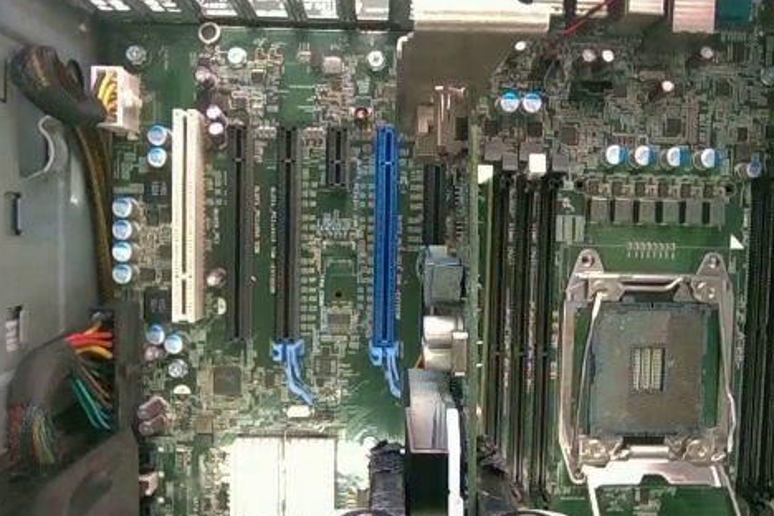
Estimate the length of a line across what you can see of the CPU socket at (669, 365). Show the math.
Physical size ≈ 7.6 cm
Opposite edges: (559, 365), (730, 365)
Size in the image = 730 - 559 = 171 px
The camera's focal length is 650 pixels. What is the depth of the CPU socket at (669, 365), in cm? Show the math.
Distance from the camera = focal length * physical size / size in the image = 650 * 7.6 / 171 = 28.9 cm
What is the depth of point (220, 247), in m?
0.275
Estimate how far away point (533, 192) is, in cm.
27.5
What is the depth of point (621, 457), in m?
0.281
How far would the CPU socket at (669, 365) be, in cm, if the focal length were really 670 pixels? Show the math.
Distance from the camera = focal length * physical size / size in the image = 670 * 7.6 / 171 = 29.8 cm
